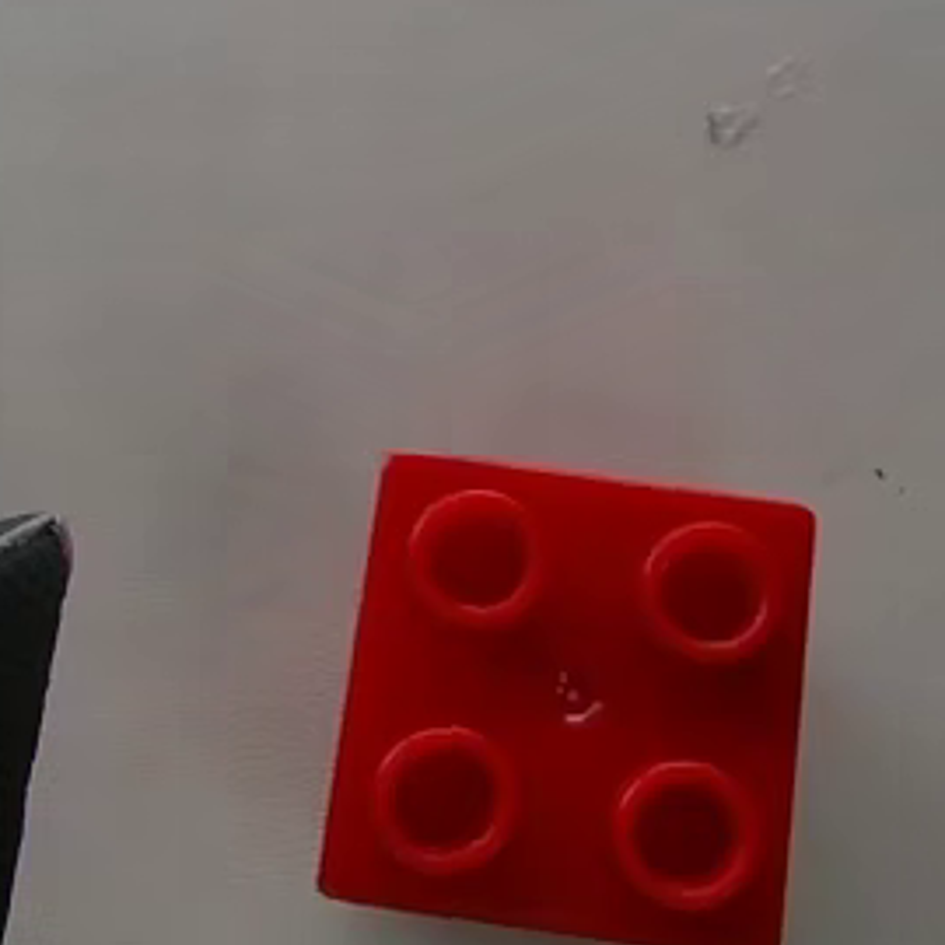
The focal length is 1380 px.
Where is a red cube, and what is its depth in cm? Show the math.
Location: (572, 712)
Endpoints: (547, 929), (608, 481)
Size in the image = sqrt((608 - 547)**2 + (929 - 481)**2) = 452 px
Real size ~ 3.2 cm
Distance = focal length * real size / size in the image = 1380 * 3.2 / 452 = 9.8 cm
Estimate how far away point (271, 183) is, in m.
0.136
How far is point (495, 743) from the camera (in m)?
0.098
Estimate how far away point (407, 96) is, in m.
0.138
